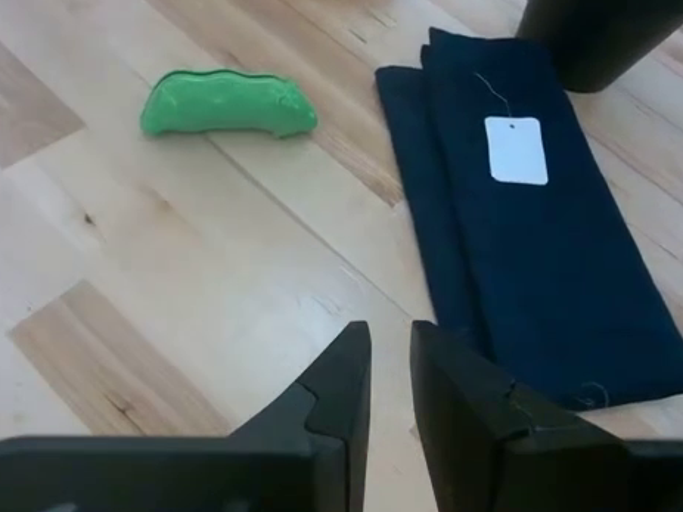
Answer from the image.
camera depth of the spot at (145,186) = 0.246 m.
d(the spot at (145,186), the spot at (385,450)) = 0.174 m.
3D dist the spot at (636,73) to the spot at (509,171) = 0.186 m.
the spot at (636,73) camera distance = 0.376 m.
